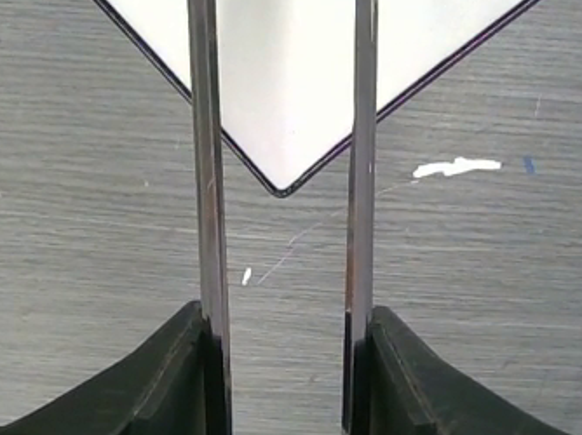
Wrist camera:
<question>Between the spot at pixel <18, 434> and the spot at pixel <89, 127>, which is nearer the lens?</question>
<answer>the spot at pixel <18, 434></answer>
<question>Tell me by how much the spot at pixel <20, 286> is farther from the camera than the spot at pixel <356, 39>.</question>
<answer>0.070 m</answer>
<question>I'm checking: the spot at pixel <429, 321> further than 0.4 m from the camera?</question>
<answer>no</answer>
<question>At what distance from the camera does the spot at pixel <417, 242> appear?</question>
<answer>0.264 m</answer>
